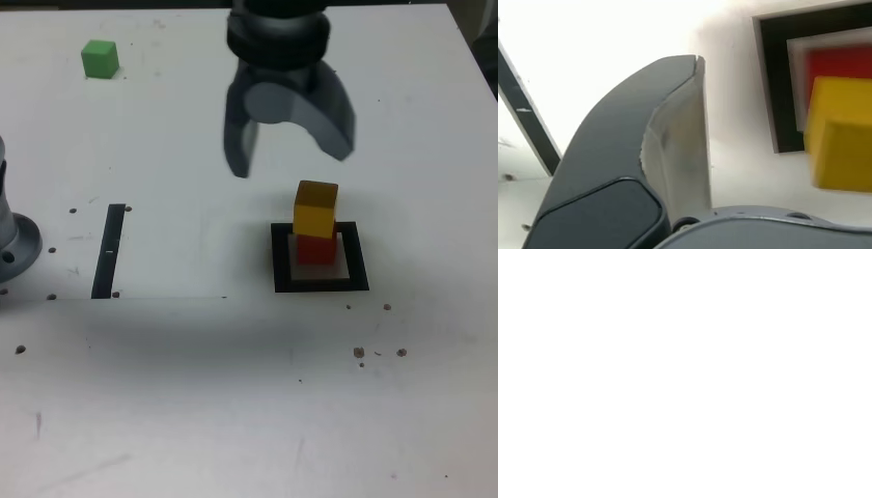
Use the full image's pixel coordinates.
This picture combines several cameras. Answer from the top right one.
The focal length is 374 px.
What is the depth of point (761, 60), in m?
0.234
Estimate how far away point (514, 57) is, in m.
0.254
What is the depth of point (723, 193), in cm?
30.1
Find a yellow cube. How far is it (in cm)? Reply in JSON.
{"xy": [862, 134], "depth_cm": 16.0}
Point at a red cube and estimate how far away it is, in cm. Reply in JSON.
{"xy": [848, 63], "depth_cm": 20.5}
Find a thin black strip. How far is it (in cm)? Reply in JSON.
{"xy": [506, 85], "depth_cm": 26.7}
